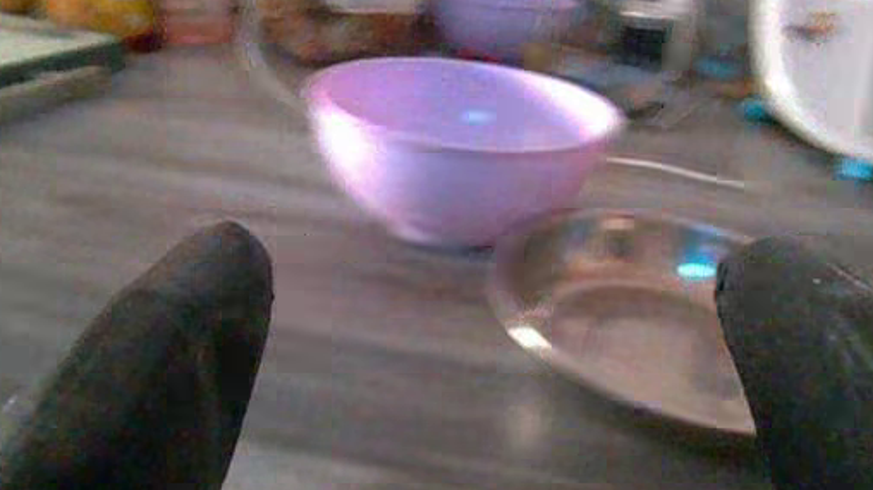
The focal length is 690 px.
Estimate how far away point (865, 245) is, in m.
0.40
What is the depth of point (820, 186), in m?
0.48
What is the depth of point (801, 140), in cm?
55.6
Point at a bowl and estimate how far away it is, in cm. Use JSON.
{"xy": [454, 150], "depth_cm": 27.2}
